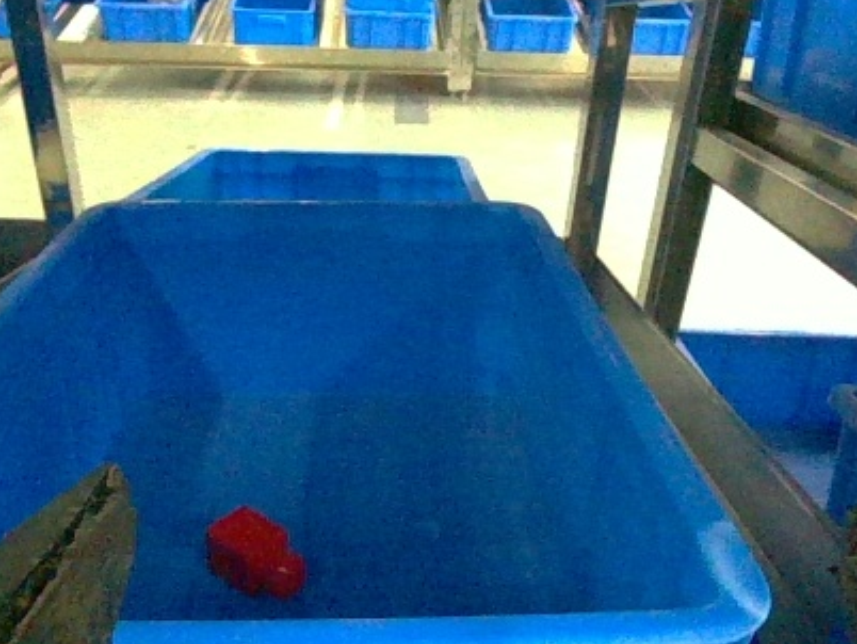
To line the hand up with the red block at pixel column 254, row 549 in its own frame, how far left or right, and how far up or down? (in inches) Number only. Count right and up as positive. (-3.8, -11.1)
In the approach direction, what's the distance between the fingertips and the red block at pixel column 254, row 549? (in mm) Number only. 270
